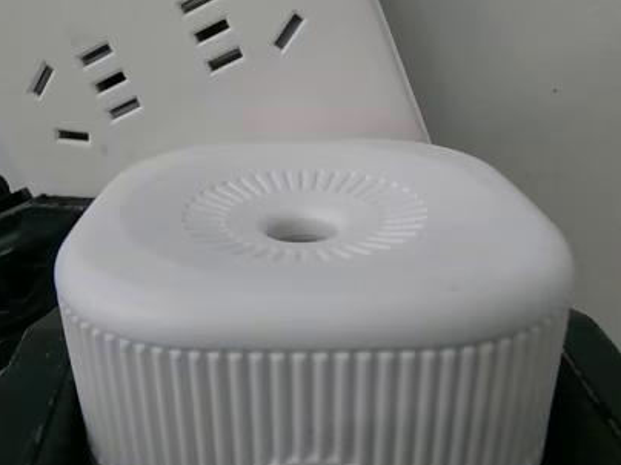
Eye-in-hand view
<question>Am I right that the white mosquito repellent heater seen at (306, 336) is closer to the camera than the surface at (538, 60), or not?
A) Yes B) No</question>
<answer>A</answer>
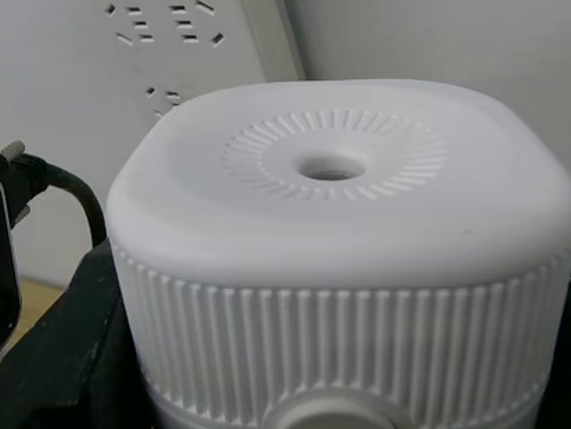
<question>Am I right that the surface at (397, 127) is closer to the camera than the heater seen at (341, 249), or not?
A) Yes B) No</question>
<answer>B</answer>
